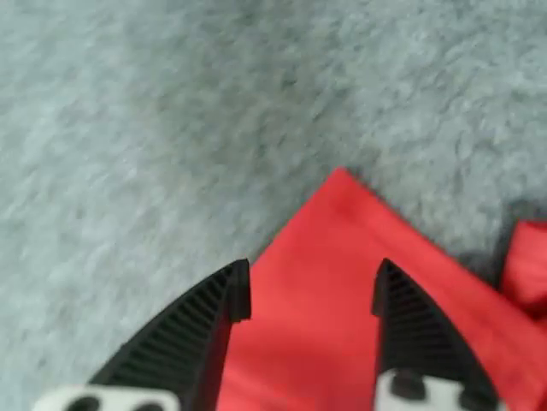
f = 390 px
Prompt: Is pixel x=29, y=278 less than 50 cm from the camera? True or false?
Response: true

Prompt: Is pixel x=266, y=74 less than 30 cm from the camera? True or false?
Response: true

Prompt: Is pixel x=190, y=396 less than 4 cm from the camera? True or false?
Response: false

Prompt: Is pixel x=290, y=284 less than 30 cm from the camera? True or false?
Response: true

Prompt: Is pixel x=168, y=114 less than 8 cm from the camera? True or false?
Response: false

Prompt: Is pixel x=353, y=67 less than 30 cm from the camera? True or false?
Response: true

